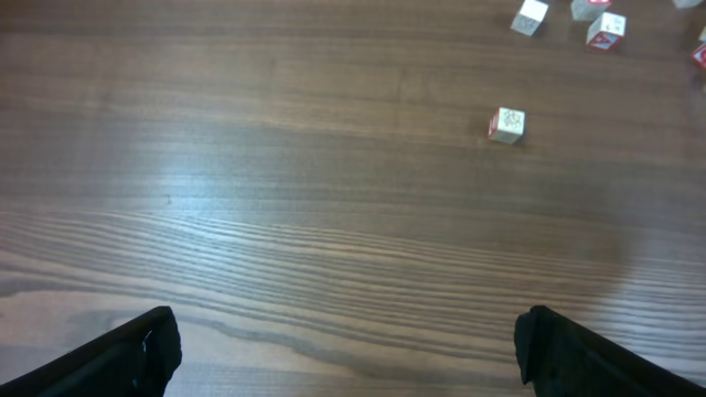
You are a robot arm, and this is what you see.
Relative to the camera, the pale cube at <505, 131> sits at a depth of 0.411 m.
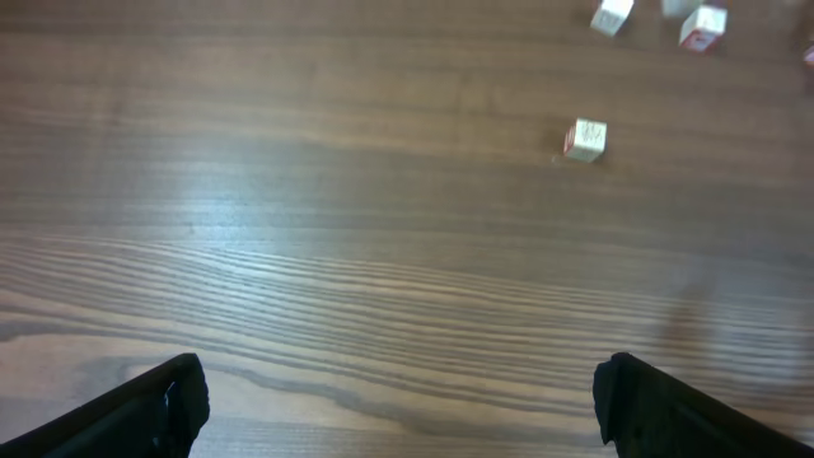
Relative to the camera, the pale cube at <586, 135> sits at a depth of 0.406 m.
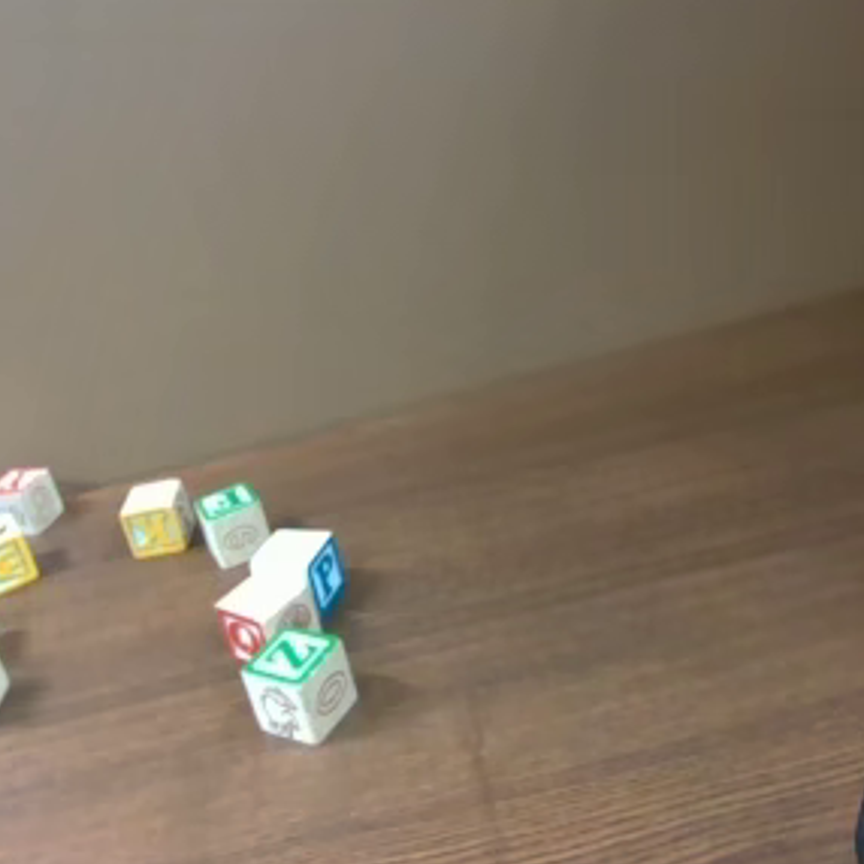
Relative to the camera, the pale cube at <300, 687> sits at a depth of 0.370 m.
